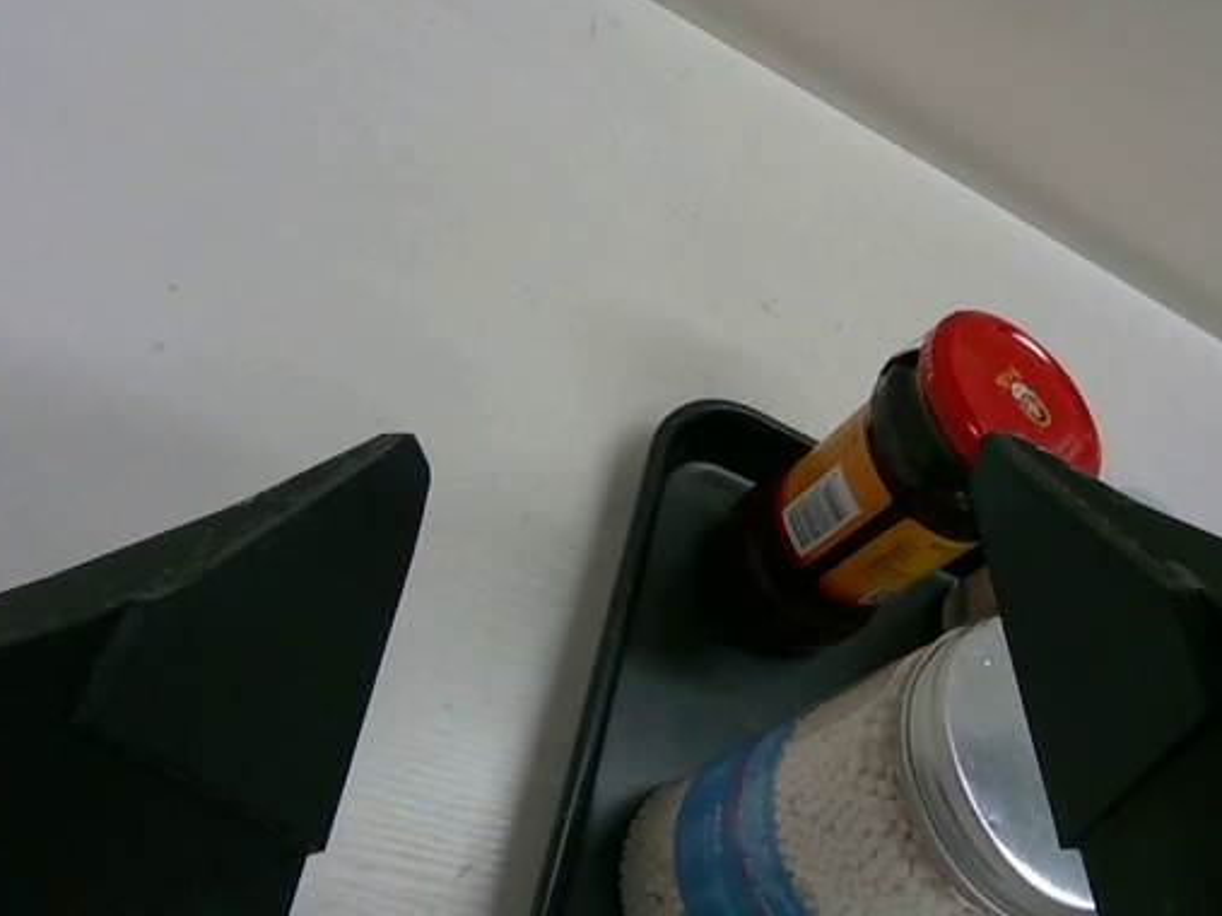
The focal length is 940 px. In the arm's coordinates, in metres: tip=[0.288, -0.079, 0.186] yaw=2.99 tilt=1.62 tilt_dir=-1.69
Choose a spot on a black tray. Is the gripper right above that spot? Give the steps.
Black tray: at (676, 697)
Spot straight below the gripper: (379, 779)
Gap right in the image ≈ 0.090 m
Gap up in the image ≈ 0.041 m
Image right, in the arm's axes = (cos(yaw), sin(yaw)) = (cos(2.99), sin(2.99)) = (-0.989, 0.151)
Image up, in the arm's axes = (-sin(yaw), cos(yaw)) = (-0.151, -0.989)
Move = gap right × image right + gap up × image up = 0.090 × (-0.989, 0.151) + 0.041 × (-0.151, -0.989) = (-0.095, -0.027) m
Target = tip + move = (0.288, -0.079) + (-0.095, -0.027) = (0.193, -0.106) m
Distance to move = √((-0.095)² + (-0.027)²) = 0.099 m
Lined up (within 0.02 m)? 0.099 ≥ 0.02, so no
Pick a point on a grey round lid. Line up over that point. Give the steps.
Grey round lid: at (974, 772)
Spot straight below the gripper: (379, 779)
Gap right in the image ≈ 0.078 m
Gap up in the image ≈ -0.028 m
Image right, in the arm's axes = (cos(yaw), sin(yaw)) = (cos(2.99), sin(2.99)) = (-0.989, 0.151)
Image up, in the arm's axes = (-sin(yaw), cos(yaw)) = (-0.151, -0.989)
Move = gap right × image right + gap up × image up = 0.078 × (-0.989, 0.151) + (-0.028) × (-0.151, -0.989) = (-0.073, 0.039) m
Target = tip + move = (0.288, -0.079) + (-0.073, 0.039) = (0.215, -0.040) m
Distance to move = √((-0.073)² + 0.039²) = 0.083 m
Lined up before the move (within 0.02 m)? 0.083 ≥ 0.02, so no
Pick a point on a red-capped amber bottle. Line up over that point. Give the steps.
Red-capped amber bottle: at (868, 517)
Spot straight below the gripper: (379, 779)
Gap right in the image ≈ 0.111 m
Gap up in the image ≈ 0.075 m
Image right, in the arm's axes = (cos(yaw), sin(yaw)) = (cos(2.99), sin(2.99)) = (-0.989, 0.151)
Image up, in the arm's axes = (-sin(yaw), cos(yaw)) = (-0.151, -0.989)
Move = gap right × image right + gap up × image up = 0.111 × (-0.989, 0.151) + 0.075 × (-0.151, -0.989) = (-0.121, -0.057) m
Target = tip + move = (0.288, -0.079) + (-0.121, -0.057) = (0.167, -0.136) m
Distance to move = √((-0.121)² + (-0.057)²) = 0.134 m
Lined up before the move (within 0.02 m)? 0.134 ≥ 0.02, so no
